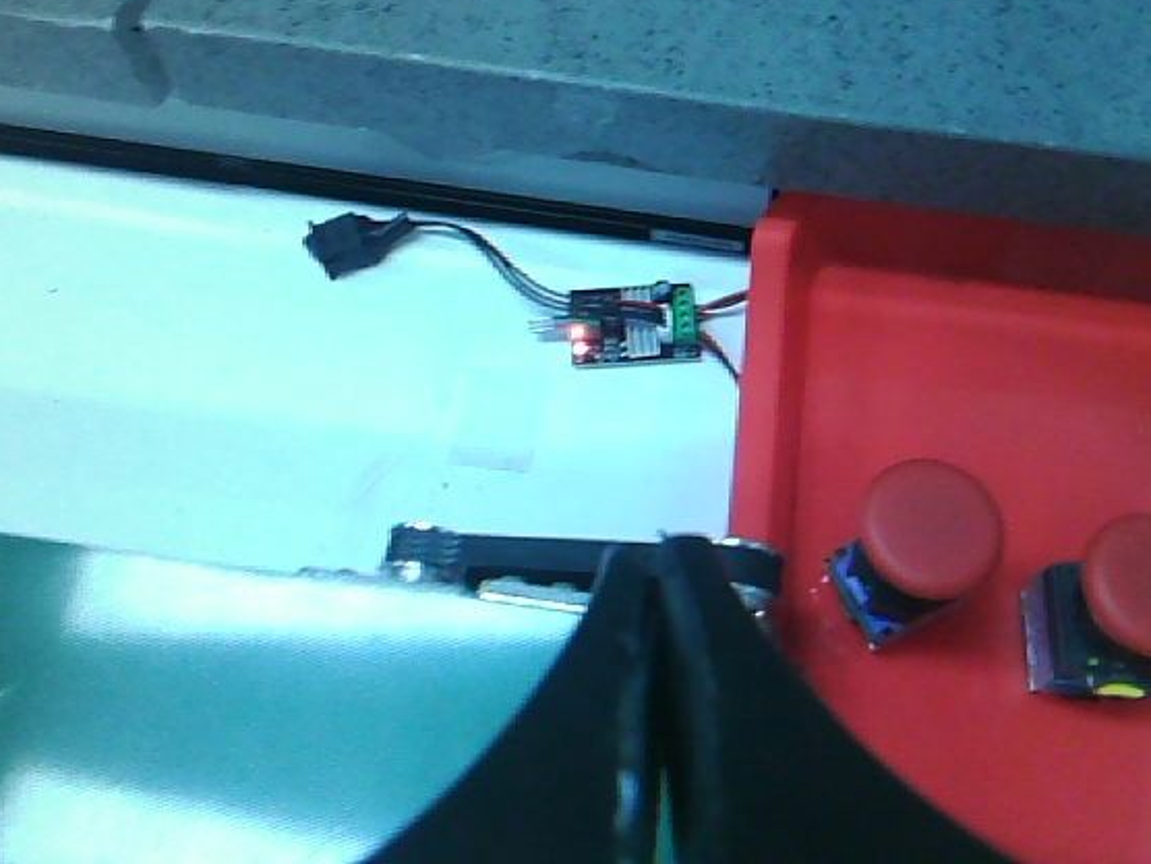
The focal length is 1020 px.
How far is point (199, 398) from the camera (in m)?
0.379
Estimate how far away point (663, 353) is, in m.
0.387
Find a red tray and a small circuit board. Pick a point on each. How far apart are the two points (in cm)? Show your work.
Red tray: at (1104, 376), depth ≈ 37.8 cm
Small circuit board: at (617, 326), depth ≈ 39.1 cm
Difference across the image ≈ 18.1 cm
Depth difference = 39.1 - 37.8 = 1.3 cm
Straight-line distance = sqrt(difference across the image^2 + depth difference^2) = sqrt(18.1^2 + 1.3^2) = 18.1 cm
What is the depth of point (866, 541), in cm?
27.1
